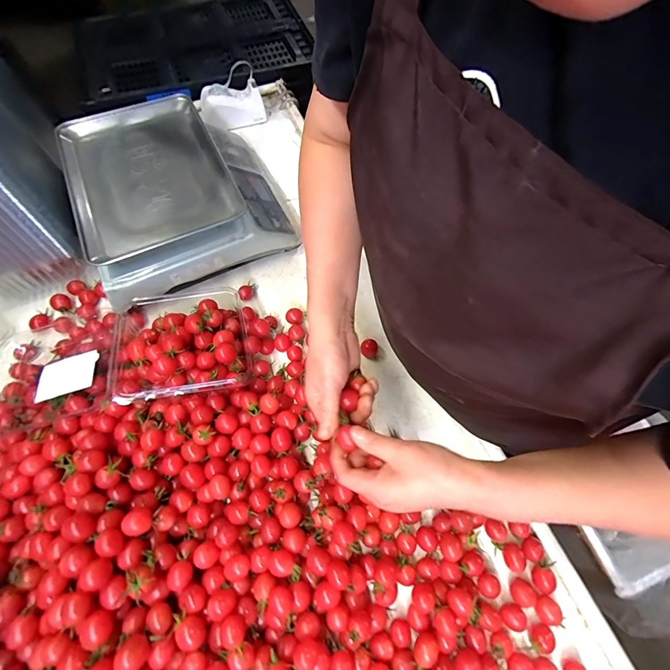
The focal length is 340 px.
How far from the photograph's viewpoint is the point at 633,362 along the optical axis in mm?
167

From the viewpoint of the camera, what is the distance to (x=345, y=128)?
346 millimetres

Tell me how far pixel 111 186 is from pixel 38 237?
0.428 ft

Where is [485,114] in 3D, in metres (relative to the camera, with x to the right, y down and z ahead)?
(0.078, -0.114, 0.175)

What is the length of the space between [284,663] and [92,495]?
0.926 ft

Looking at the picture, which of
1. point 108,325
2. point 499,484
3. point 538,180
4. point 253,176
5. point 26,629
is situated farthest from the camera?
point 253,176

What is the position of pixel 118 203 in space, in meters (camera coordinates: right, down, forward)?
(-0.336, -0.204, 0.523)

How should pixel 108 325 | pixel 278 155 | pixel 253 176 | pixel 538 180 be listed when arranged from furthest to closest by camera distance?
1. pixel 278 155
2. pixel 253 176
3. pixel 108 325
4. pixel 538 180

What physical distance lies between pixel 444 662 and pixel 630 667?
218 millimetres

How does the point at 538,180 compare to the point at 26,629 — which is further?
the point at 26,629

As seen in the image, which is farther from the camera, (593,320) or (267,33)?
(267,33)

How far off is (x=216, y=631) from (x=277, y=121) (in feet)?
3.124

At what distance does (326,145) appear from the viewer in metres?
0.365

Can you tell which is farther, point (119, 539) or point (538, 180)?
point (119, 539)

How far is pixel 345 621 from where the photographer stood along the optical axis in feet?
1.274

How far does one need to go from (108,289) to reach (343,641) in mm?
560

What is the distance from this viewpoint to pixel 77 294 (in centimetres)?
58.9

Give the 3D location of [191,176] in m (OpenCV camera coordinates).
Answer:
(-0.239, -0.263, 0.559)

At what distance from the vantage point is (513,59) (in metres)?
0.163

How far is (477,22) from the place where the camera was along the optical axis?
0.170m

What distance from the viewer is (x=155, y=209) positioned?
20.89 inches

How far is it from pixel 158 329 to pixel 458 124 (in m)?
0.477

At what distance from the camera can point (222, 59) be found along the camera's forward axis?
84.9 centimetres
